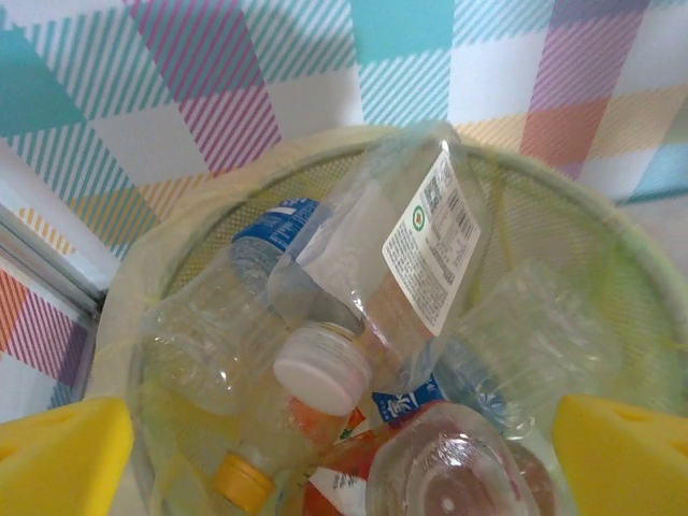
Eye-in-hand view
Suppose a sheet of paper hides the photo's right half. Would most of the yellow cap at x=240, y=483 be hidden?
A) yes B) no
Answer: B
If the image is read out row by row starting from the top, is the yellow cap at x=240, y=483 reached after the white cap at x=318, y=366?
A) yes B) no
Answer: A
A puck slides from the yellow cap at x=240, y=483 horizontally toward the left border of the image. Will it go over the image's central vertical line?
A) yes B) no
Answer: B
